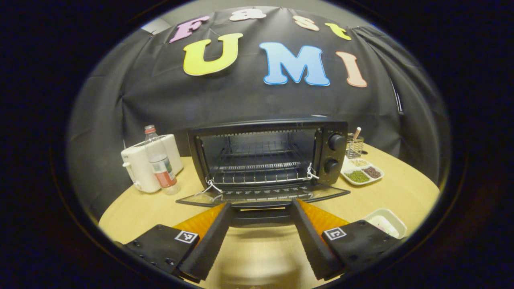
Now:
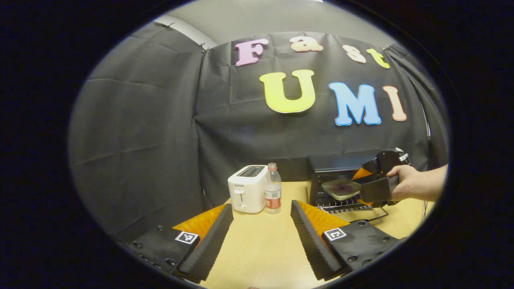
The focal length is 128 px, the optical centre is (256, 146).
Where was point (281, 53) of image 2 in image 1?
[217, 24]
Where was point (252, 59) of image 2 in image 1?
[186, 34]
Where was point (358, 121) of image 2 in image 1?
[296, 80]
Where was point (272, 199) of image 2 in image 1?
[157, 174]
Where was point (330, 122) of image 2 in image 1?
[257, 81]
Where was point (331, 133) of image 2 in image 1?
[258, 93]
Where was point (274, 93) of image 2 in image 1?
[194, 58]
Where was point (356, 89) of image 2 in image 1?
[297, 49]
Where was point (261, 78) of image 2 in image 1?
[185, 47]
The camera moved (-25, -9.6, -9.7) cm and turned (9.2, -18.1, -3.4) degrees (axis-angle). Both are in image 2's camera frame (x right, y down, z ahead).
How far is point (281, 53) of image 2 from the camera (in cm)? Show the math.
In image 1: (217, 24)
Lens distortion: too large to triangulate
Depth by eye ≈ 73.9 cm
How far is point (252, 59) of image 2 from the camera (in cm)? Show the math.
In image 1: (186, 34)
Lens distortion: too large to triangulate
Depth by eye ≈ 80.7 cm
